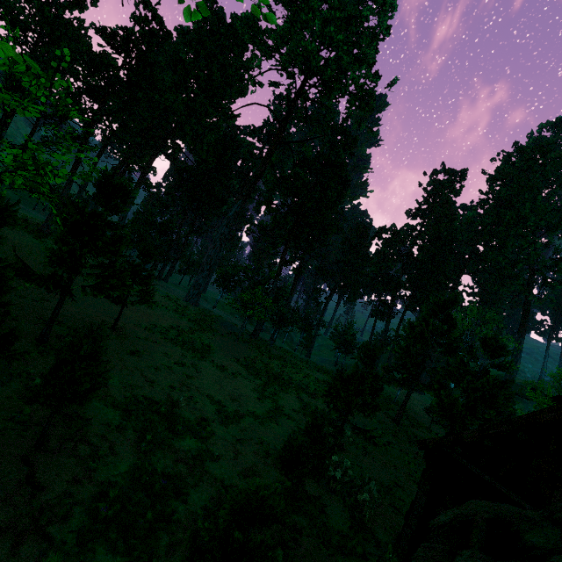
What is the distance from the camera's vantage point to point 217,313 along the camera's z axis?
3969cm

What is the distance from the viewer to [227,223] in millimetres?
33875

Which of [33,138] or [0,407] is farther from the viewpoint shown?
[33,138]

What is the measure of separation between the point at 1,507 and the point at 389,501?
13338 millimetres

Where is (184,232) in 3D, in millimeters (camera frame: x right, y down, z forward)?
(-21034, -10661, 61469)

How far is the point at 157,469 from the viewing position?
322 inches

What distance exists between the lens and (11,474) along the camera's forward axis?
6703 millimetres

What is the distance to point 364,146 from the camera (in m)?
75.9

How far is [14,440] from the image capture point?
7.63 m

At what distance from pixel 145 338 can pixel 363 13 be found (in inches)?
1603

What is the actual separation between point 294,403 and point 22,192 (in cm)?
5921

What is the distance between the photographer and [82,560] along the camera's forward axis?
5.57 metres

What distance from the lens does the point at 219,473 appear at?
9719mm

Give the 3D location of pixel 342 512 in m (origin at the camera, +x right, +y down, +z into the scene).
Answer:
(2.24, 8.50, 10.32)

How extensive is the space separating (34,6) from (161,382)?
3958 cm

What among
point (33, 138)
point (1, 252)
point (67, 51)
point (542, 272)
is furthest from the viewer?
point (33, 138)

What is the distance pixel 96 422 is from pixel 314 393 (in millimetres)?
17269

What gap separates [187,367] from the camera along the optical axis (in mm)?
17812

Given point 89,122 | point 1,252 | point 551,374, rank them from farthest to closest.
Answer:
point 551,374
point 89,122
point 1,252

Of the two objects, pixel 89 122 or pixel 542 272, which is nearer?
pixel 89 122

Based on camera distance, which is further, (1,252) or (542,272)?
(542,272)

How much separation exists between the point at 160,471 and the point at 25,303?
15.5m

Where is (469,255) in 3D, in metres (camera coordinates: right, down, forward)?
(30.12, -4.00, 44.94)
